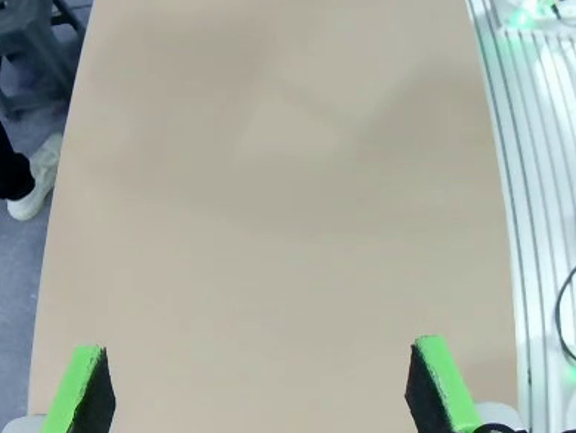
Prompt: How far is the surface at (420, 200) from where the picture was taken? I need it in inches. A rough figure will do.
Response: 27 in

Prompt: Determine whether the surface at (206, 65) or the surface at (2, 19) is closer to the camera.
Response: the surface at (206, 65)

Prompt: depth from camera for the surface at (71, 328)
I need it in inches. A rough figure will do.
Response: 24 in

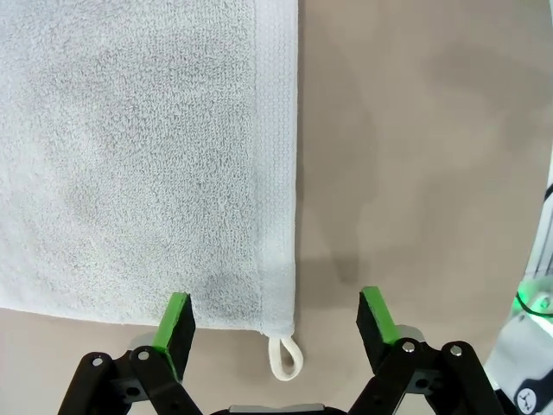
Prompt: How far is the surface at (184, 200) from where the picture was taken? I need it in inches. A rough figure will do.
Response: 5 in

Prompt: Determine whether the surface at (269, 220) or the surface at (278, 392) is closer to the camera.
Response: the surface at (269, 220)

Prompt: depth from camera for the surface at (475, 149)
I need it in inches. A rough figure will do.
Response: 5 in

